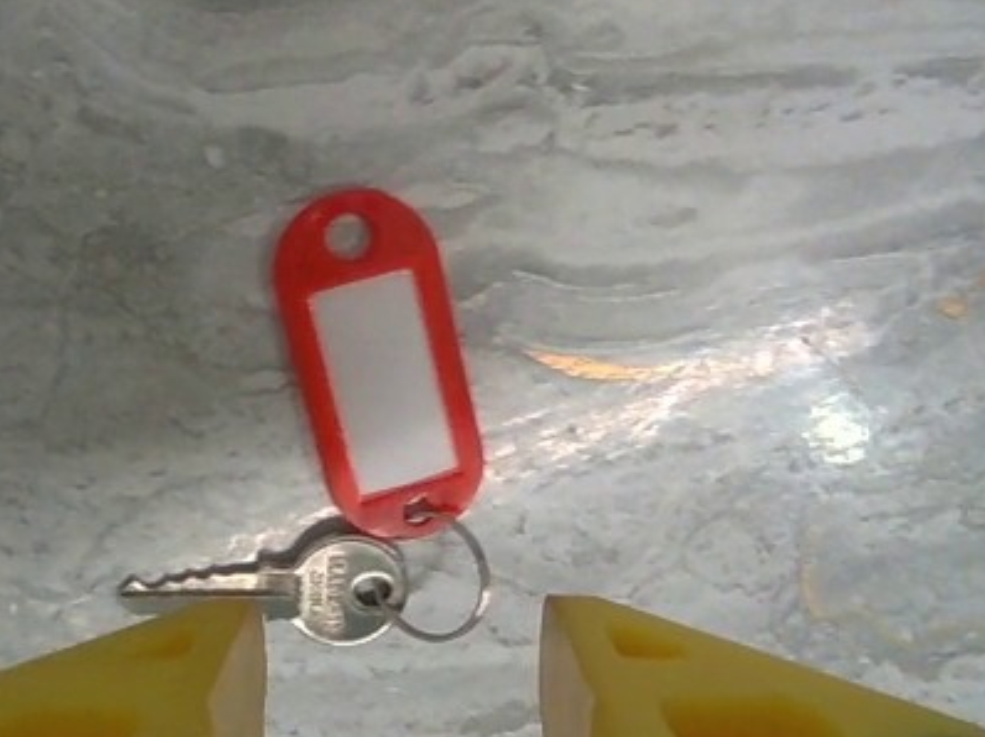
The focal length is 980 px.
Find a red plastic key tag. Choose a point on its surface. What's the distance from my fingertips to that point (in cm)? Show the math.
Where the fingertips would meet: pixel (399, 653), depth ≈ 9.3 cm
Red plastic key tag: pixel (365, 305), depth ≈ 12.9 cm
Forward = object depth − fingertip depth = 12.9 − 9.3 = 3.6 cm
Right of the fingertips ≈ -0.4 cm
Down from the fingertips ≈ -3.3 cm
Distance = √(forward² + right² + down²) = √(3.6² + (-0.4)² + (-3.3)²) = 4.9 cm
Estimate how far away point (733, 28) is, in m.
0.130
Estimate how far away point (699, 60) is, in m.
0.130
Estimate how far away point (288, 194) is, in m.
0.125
